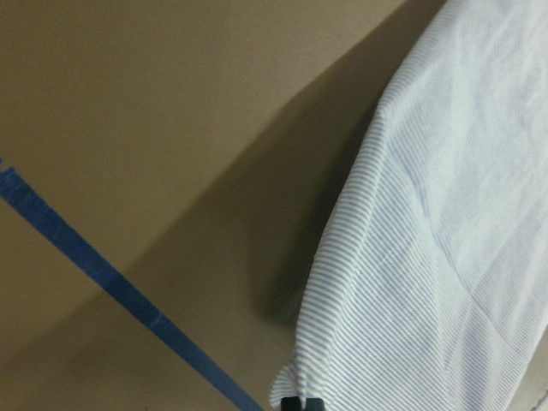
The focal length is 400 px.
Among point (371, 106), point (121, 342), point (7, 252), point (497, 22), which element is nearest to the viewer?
point (7, 252)

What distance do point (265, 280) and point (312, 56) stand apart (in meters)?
0.123

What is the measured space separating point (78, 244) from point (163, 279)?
4.3 cm

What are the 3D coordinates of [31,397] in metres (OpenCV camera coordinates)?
(-0.110, 0.086, 0.179)

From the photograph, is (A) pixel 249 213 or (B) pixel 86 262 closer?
(B) pixel 86 262

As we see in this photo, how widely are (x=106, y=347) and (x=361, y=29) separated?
0.672 ft

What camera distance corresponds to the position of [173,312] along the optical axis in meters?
0.203

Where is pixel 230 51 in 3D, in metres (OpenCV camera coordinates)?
(-0.019, -0.070, 0.178)

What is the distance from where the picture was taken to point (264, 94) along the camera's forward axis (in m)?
0.192

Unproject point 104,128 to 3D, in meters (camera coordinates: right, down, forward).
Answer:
(-0.069, -0.032, 0.161)

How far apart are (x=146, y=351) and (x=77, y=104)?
0.123 m

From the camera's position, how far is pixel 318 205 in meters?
0.230

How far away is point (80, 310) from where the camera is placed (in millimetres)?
179

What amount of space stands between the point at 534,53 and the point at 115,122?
0.283m

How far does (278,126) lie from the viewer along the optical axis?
201mm

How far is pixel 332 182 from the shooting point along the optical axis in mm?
230

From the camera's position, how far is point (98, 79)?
6.10 inches

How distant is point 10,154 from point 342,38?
0.159 meters

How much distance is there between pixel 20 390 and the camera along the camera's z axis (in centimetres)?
17.6

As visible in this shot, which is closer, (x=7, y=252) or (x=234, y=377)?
(x=7, y=252)

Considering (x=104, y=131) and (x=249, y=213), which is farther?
(x=249, y=213)

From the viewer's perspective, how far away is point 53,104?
150 mm

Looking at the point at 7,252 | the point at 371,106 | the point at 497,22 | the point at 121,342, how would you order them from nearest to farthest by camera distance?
the point at 7,252, the point at 121,342, the point at 371,106, the point at 497,22
